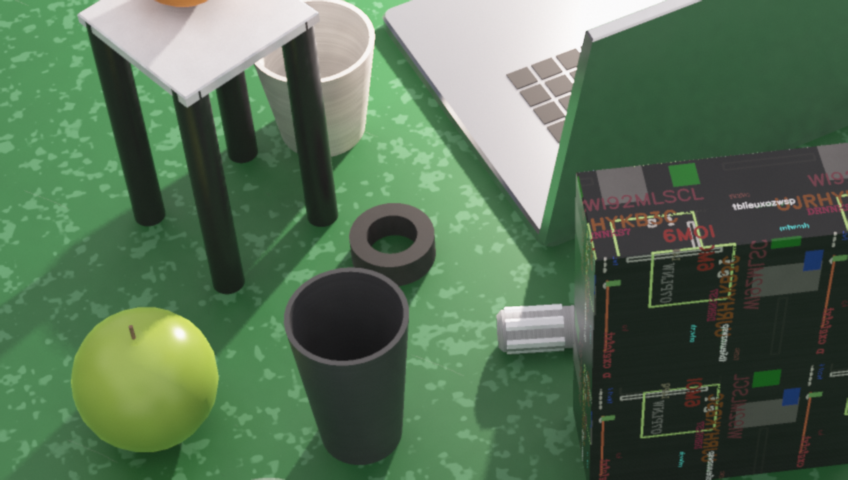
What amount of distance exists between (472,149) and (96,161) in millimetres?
251

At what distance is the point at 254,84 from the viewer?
4.192 feet

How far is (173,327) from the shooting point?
1046mm

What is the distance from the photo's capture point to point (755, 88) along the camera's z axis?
1.10m

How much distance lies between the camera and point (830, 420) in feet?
3.32

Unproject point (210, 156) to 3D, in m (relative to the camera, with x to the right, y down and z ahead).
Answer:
(-0.123, -0.048, 1.064)

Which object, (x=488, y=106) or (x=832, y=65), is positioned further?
(x=488, y=106)

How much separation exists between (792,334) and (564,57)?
36.7cm

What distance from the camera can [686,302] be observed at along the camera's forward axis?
922 mm

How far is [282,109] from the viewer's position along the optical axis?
1194mm

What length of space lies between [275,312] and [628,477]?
24.9 cm

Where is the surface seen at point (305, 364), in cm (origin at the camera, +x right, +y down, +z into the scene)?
(-6.3, 6.7, 99.2)

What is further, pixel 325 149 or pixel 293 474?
pixel 325 149

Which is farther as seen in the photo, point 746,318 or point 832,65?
point 832,65

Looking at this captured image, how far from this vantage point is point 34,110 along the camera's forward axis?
1.27 meters

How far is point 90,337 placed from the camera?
1049mm

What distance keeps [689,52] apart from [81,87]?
0.46 metres
